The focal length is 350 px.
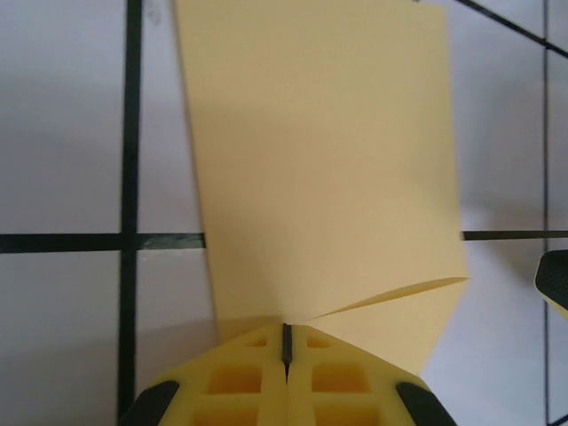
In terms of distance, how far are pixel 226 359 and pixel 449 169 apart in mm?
116

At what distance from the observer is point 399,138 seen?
12.7 centimetres

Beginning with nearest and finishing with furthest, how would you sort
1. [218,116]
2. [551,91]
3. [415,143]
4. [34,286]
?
[34,286], [218,116], [415,143], [551,91]

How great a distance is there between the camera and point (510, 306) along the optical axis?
0.164m

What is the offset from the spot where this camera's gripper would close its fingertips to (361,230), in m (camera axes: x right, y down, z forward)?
(0.025, -0.029, 0.023)

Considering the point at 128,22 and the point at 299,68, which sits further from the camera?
the point at 299,68

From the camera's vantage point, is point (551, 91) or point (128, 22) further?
point (551, 91)

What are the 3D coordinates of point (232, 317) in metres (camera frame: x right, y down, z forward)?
(-0.014, 0.027, 0.094)

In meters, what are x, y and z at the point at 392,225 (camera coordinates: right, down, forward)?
(0.039, 0.004, 0.124)

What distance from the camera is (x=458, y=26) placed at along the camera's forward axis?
0.146 metres

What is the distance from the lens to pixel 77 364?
0.077m

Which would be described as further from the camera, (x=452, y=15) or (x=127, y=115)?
(x=452, y=15)

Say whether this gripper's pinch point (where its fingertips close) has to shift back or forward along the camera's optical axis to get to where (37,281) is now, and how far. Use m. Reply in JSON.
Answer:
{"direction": "back", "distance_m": 0.020}

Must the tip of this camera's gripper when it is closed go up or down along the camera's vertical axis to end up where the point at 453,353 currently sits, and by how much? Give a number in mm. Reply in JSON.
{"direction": "down", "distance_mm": 22}

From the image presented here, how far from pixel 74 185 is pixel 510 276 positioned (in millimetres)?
180

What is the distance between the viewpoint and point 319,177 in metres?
0.108

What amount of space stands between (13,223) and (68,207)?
0.010m

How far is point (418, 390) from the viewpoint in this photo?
2.42 inches

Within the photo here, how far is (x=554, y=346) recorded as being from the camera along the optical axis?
184 millimetres

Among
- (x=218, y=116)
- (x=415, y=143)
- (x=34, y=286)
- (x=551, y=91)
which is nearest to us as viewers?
(x=34, y=286)

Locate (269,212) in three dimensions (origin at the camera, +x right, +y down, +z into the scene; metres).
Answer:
(-0.004, -0.001, 0.099)

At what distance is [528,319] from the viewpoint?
6.75 inches

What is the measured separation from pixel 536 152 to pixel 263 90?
0.510ft

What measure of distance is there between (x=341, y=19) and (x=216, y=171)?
0.224 ft

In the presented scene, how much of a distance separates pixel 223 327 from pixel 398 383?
0.156 feet

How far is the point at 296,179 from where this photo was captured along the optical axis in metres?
0.104

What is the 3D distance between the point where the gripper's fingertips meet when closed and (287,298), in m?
0.013
